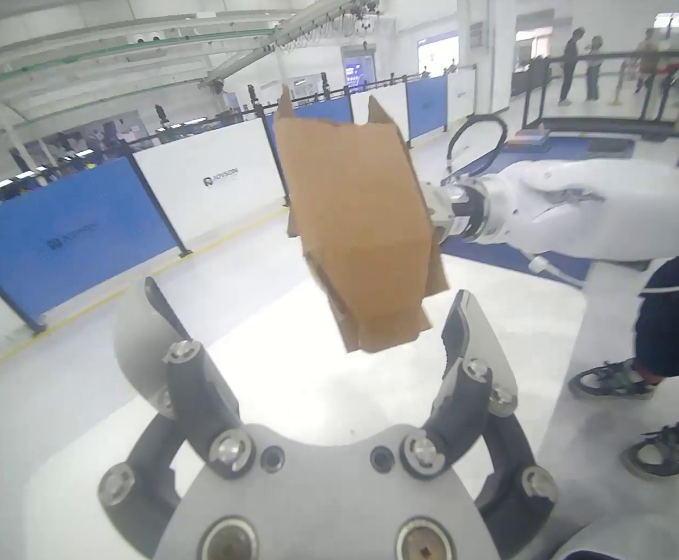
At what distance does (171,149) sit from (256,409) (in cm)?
310.8

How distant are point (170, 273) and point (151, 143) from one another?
55.33 inches

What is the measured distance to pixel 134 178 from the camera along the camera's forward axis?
2416mm

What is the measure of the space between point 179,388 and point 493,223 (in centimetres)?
31.5

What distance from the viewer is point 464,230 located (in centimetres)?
29.1

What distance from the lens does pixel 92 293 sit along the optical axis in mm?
2480

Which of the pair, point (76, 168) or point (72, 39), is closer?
point (76, 168)

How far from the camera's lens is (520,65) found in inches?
195.05

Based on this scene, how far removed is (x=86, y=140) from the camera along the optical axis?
3.701 m

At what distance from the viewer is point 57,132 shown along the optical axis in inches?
136.29

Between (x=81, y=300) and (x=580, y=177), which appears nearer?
(x=580, y=177)

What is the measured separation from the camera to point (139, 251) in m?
2.632

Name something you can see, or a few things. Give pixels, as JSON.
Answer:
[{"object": "carton", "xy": [357, 227]}]

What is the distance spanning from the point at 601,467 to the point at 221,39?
692.9 cm

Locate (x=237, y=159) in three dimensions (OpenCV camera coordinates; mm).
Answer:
(-1217, -1438, 3015)

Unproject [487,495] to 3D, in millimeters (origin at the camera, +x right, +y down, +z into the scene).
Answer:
(41, 59, 68)

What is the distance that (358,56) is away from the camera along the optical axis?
17.497 feet

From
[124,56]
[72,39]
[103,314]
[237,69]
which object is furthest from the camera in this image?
[237,69]
